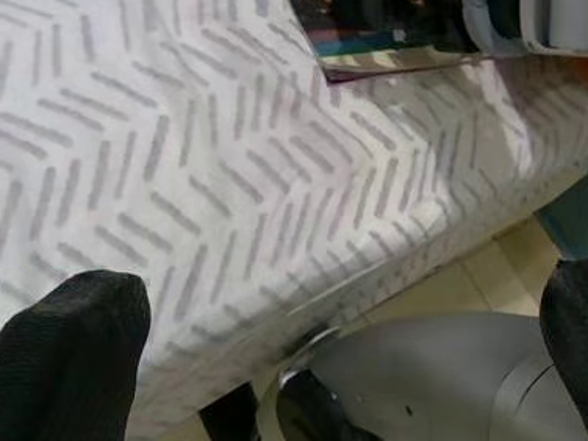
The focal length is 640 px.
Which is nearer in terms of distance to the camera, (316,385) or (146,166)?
(146,166)

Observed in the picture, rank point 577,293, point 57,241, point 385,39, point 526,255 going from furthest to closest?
point 526,255 > point 385,39 > point 57,241 > point 577,293

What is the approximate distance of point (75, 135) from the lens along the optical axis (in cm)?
31.1

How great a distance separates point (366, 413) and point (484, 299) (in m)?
0.605

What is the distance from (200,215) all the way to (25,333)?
248 millimetres

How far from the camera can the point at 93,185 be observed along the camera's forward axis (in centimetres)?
30.7

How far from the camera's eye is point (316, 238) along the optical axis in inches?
13.65

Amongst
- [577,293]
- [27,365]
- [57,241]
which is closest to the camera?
[27,365]

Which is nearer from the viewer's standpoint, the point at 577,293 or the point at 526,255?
the point at 577,293

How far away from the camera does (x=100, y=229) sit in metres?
0.302

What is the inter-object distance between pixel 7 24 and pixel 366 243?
0.220m

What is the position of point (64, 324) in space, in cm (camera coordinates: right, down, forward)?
(-2.8, 1.3, 7.7)

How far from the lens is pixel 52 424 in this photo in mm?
65

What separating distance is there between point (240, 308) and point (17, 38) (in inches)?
6.92

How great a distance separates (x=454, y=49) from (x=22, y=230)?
0.230m

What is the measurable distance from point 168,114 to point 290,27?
0.098 metres

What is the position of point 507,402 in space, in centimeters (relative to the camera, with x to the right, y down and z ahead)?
(9.2, 7.8, 26.7)

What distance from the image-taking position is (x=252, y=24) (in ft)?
1.213

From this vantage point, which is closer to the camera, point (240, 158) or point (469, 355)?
point (469, 355)

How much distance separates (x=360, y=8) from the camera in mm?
365

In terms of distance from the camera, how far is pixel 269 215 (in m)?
0.338

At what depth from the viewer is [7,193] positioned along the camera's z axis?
0.956ft

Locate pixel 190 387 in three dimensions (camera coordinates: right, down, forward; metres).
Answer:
(-0.064, 0.103, 0.388)
